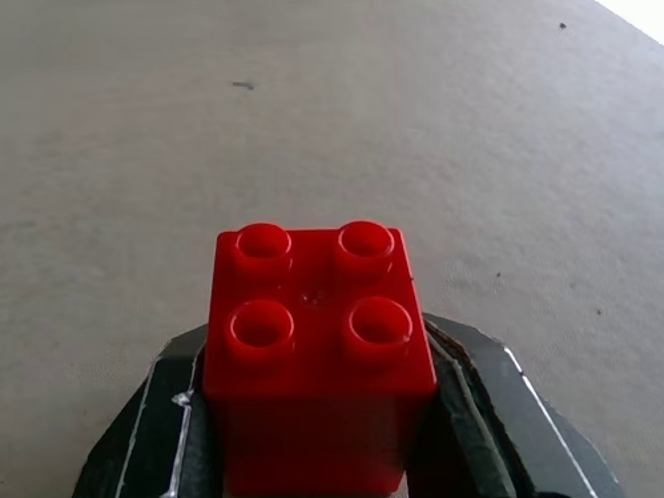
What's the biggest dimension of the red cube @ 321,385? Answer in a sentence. It's 4.5 cm long.
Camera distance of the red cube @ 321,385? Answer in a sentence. I'd say 6.7 cm.
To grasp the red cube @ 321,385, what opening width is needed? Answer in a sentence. My estimate is 3.0 cm.
